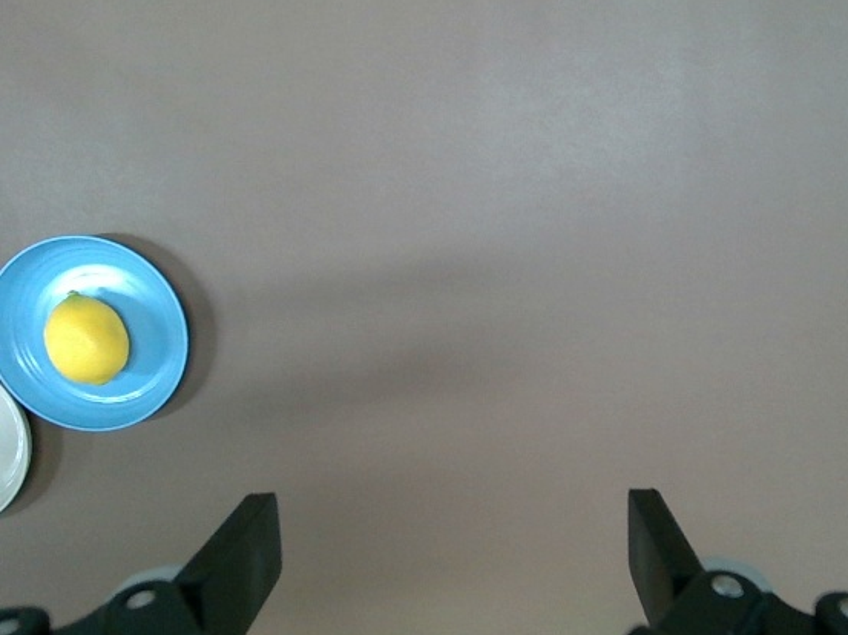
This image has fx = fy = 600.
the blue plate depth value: 0.59 m
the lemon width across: 0.08 m
